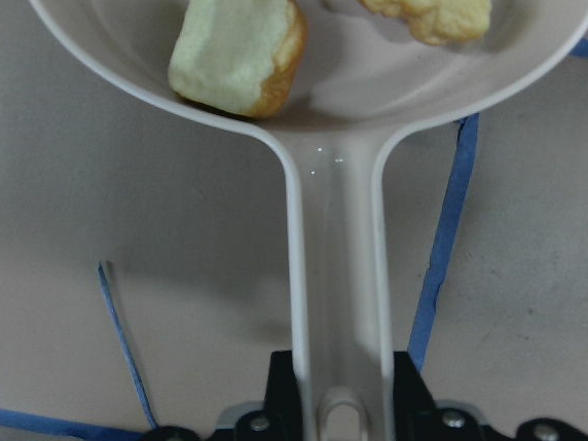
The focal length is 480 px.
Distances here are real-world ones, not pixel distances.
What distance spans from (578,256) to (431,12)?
0.477 ft

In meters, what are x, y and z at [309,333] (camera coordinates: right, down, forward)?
(0.005, 0.035, 0.147)

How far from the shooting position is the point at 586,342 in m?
0.25

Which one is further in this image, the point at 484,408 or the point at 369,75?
the point at 484,408

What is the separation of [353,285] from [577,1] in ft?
0.45

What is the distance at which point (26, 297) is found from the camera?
24.3 centimetres

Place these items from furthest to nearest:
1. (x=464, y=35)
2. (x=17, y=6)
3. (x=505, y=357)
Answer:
(x=505, y=357) > (x=17, y=6) > (x=464, y=35)

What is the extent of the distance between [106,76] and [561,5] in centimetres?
17.3

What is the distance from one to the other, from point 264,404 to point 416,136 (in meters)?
0.15

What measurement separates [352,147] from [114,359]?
17.5cm

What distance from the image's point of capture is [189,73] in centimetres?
18.9

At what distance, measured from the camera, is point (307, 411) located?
0.14m

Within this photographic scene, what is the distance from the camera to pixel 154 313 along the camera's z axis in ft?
0.80

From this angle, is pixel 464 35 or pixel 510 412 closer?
pixel 464 35

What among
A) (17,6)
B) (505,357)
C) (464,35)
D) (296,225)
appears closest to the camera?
(296,225)

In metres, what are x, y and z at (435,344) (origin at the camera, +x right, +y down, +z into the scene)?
(0.074, 0.065, 0.249)

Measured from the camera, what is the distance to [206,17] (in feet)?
0.62

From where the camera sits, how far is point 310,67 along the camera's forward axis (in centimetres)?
22.2

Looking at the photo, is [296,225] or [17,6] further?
[17,6]

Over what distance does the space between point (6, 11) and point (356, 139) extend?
182 mm

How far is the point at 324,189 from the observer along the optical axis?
0.505 ft

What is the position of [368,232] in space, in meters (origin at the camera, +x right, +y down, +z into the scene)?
(0.023, 0.004, 0.147)

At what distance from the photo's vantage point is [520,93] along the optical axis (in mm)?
229
